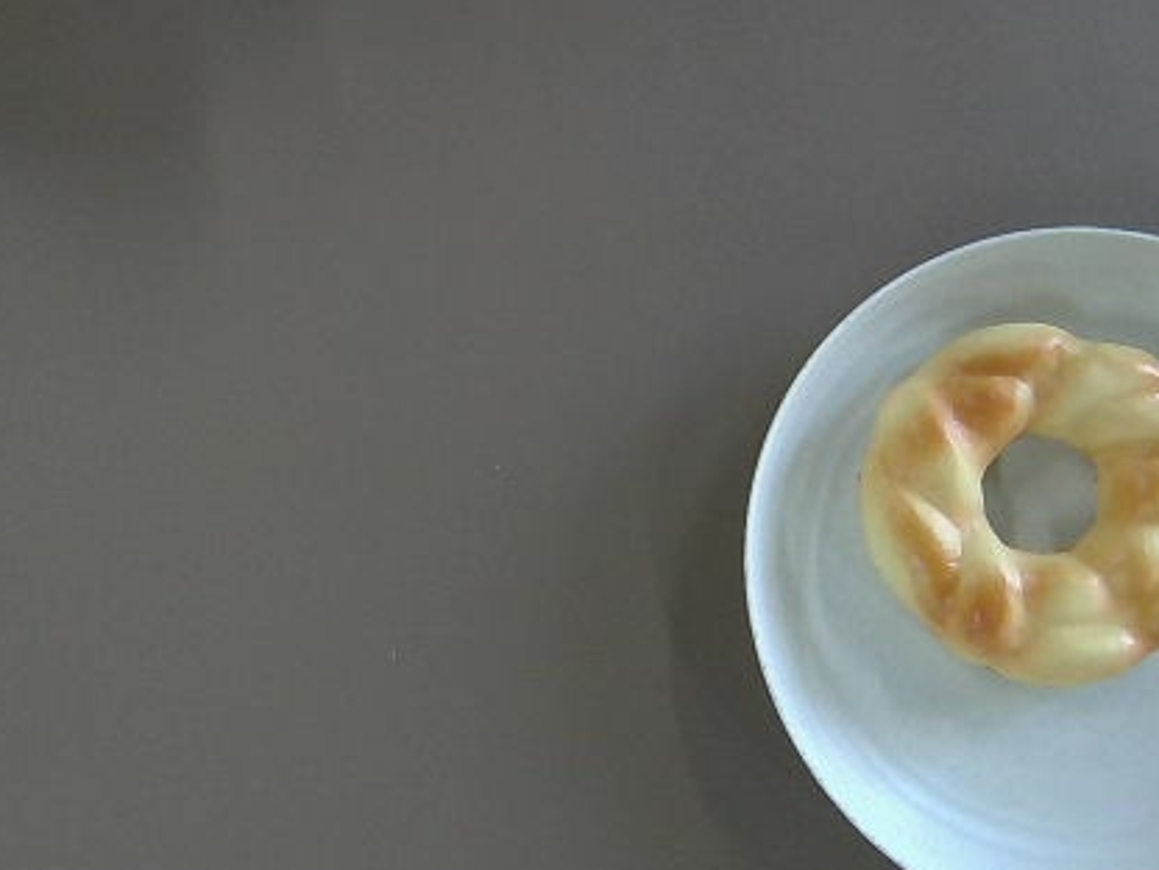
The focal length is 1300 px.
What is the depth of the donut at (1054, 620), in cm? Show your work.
Physical size ≈ 10.0 cm
Opposite edges: (942, 352), (1147, 653)
Apparent size = √((1147 - 942)² + (653 - 352)²) = 364 px
Distance from the camera = focal length × physical size / apparent size = 1300 × 10.0 / 364 = 35.7 cm
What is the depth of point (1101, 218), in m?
0.406
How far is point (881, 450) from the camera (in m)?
0.374
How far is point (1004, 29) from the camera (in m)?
0.418
